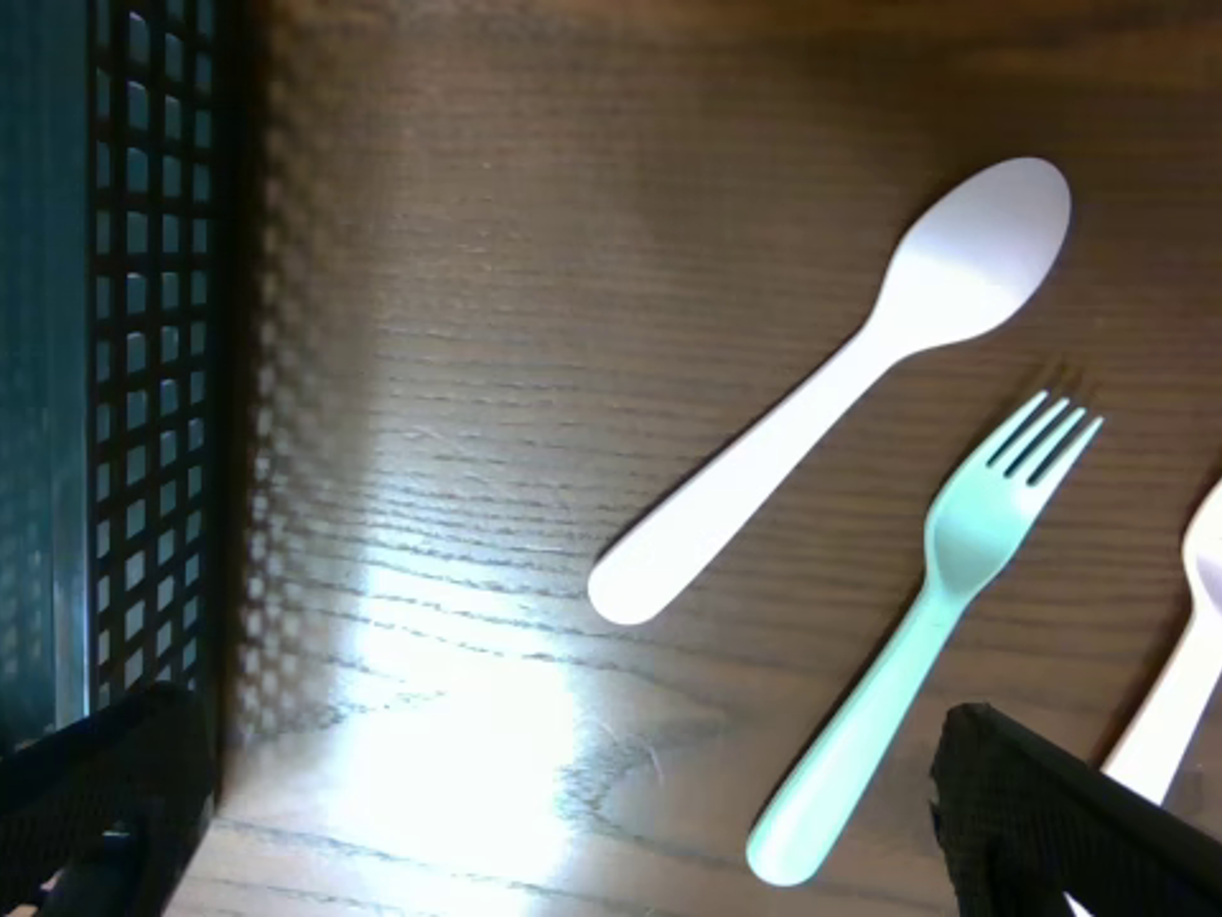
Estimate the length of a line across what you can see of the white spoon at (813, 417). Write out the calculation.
Real size ≈ 16.1 cm
Opposite edges: (611, 620), (1057, 174)
Size in the image = √((1057 − 611)² + (620 − 174)²) = 631 px
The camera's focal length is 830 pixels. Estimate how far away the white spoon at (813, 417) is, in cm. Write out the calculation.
Distance from the camera = focal length × real size / size in the image = 830 × 16.1 / 631 = 21.2 cm
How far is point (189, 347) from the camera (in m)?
0.200
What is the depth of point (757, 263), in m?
0.212
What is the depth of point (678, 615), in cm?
23.4
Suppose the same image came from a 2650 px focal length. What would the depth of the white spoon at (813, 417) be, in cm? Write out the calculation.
Distance from the camera = focal length × real size / size in the image = 2650 × 16.1 / 631 = 67.6 cm
